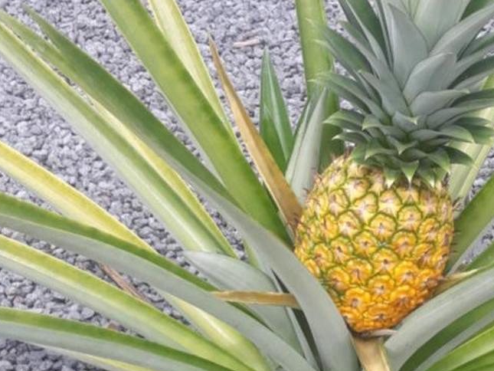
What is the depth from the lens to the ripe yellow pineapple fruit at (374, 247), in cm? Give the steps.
Opposite edges: (353, 156), (353, 334)
True size across the line of sight ≈ 20.5 cm
Size in pixels = 334 - 156 = 178 px
Focal length ≈ 970 px
Depth = focal length · true size / size in pixels = 970 · 20.5 / 178 = 111.7 cm
